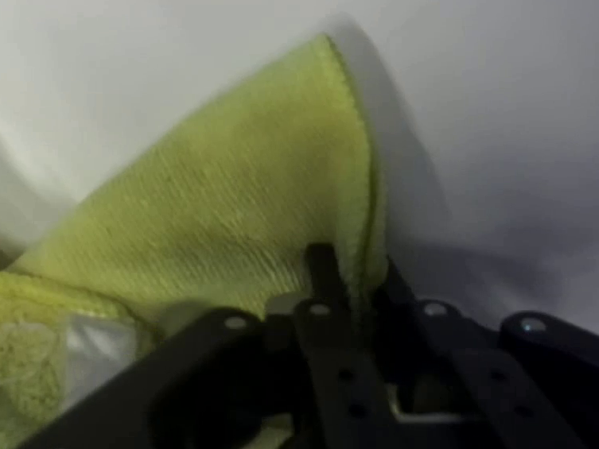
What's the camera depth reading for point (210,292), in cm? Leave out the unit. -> 16.6
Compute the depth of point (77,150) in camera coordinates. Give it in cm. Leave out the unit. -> 16.4
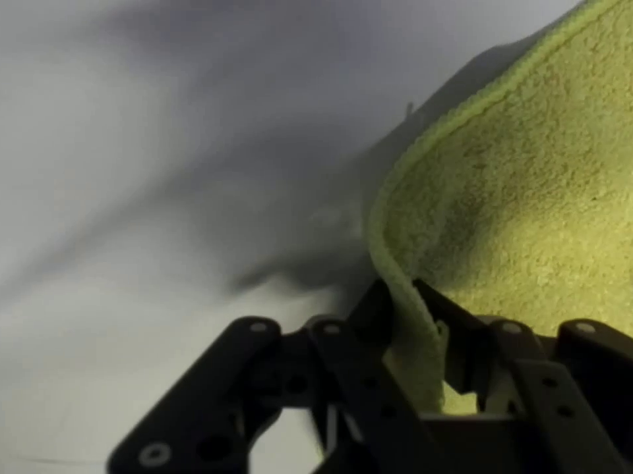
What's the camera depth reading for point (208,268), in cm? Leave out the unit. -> 15.9
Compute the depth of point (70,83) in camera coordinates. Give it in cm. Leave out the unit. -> 13.1
